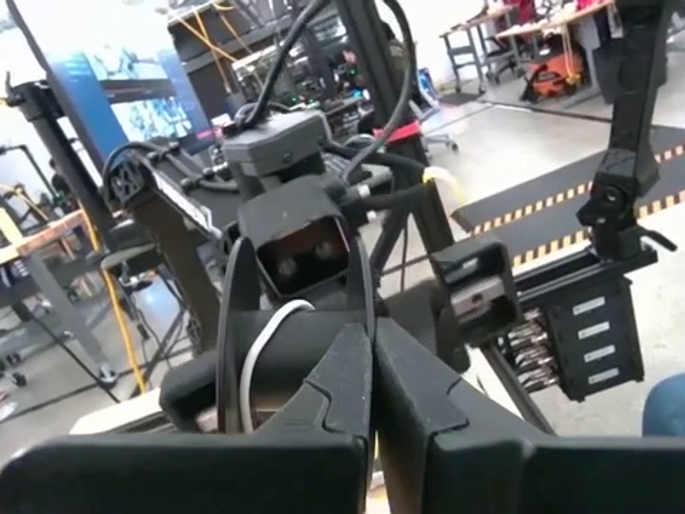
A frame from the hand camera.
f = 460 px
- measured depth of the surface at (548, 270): 0.71 meters.
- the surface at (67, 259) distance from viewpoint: 3.13 meters.
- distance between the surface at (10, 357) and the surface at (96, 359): 1.24 meters.
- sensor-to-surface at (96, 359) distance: 2.72 meters.
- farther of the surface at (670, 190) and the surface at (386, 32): The surface at (670, 190).
